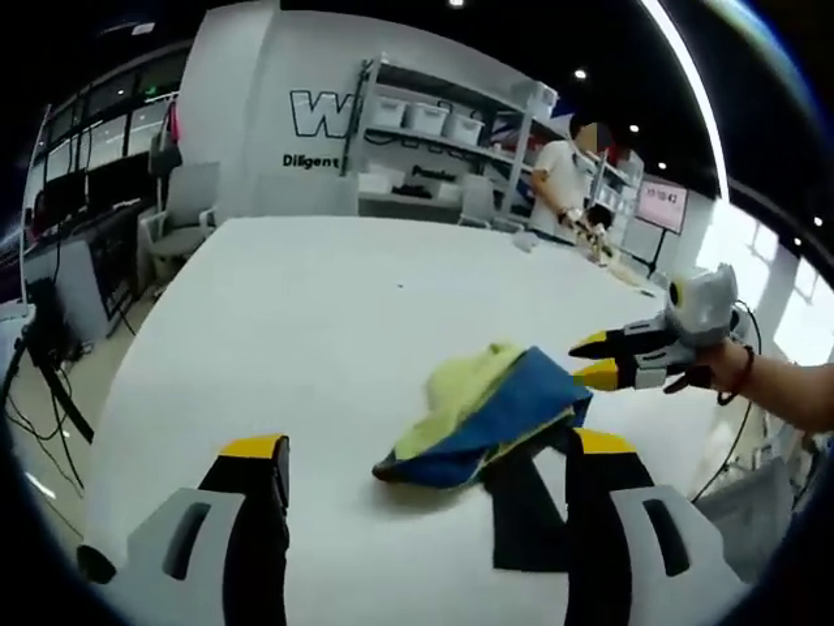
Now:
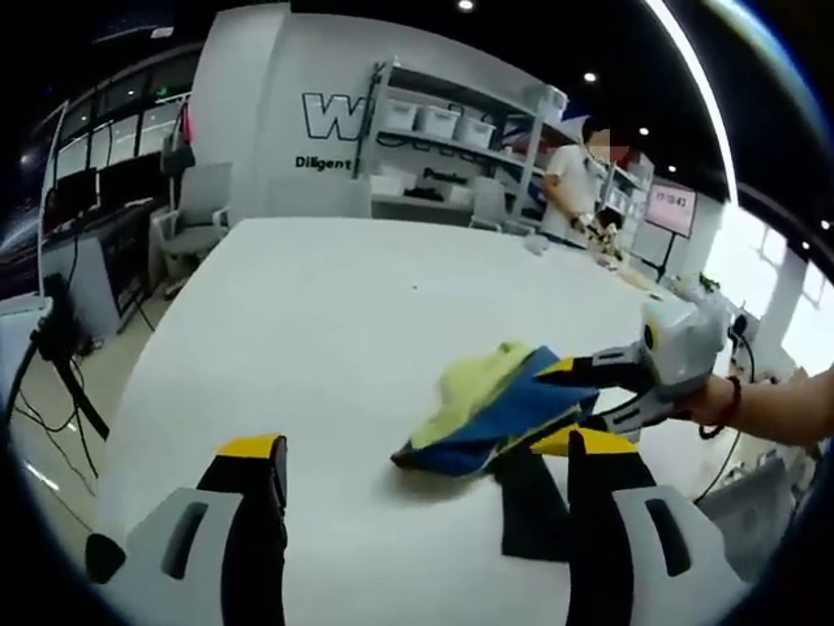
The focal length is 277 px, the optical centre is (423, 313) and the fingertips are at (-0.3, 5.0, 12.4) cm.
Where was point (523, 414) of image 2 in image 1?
[513, 418]
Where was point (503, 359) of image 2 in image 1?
[493, 360]
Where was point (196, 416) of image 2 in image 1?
[181, 419]
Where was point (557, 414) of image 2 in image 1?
[549, 418]
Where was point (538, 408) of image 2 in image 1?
[530, 412]
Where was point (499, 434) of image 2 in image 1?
[489, 442]
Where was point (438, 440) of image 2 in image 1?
[424, 450]
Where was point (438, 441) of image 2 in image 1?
[424, 451]
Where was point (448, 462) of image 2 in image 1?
[435, 474]
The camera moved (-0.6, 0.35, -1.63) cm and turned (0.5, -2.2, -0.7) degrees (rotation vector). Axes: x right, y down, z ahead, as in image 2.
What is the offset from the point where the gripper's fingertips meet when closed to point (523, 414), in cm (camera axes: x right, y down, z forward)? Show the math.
Match in image 1: (513, 418)
Lens distortion: too large to triangulate
Depth by eye ≈ 25.7 cm
Right of the camera ≈ 10.2 cm
Down from the camera ≈ 10.3 cm
From the fingertips = (right, down, depth) − fingertips = (10.2, 10.3, 25.7) − (-0.3, 5.0, 12.4) = (10.5, 5.3, 13.3) cm
Between the fingers? no
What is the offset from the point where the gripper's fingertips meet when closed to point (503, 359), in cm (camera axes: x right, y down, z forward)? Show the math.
Match in image 1: (493, 360)
Lens distortion: small
Without the rotation = (493, 360) rotated by (-0.5, 2.2, 0.7) degrees = (504, 364)
Disparity in y = 364 − 359 = 5 px, too small to triangulate
Depth by eye ≈ 33.1 cm
Right of the camera ≈ 10.0 cm
Down from the camera ≈ 5.7 cm
From the fingertips = (right, down, depth) − fingertips = (10.0, 5.7, 33.1) − (-0.3, 5.0, 12.4) = (10.3, 0.7, 20.7) cm
Between the fingers? no
